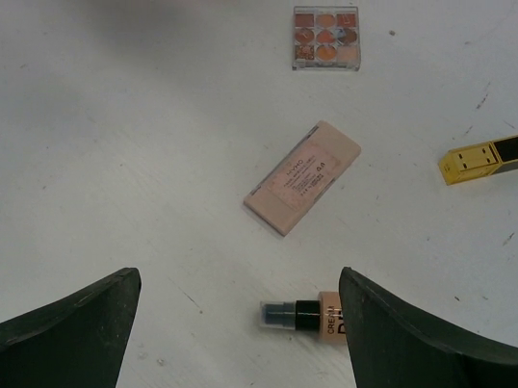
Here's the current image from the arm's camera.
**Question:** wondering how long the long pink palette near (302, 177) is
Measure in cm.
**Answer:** 10.6 cm

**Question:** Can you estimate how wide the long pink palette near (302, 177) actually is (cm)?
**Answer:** 4.6 cm

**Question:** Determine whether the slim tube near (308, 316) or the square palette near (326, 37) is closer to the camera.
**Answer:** the slim tube

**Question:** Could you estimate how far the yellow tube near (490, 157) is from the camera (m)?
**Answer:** 0.307 m

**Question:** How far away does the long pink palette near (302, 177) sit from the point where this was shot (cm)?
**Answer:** 32.0 cm

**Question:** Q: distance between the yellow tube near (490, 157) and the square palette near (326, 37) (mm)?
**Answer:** 191 mm

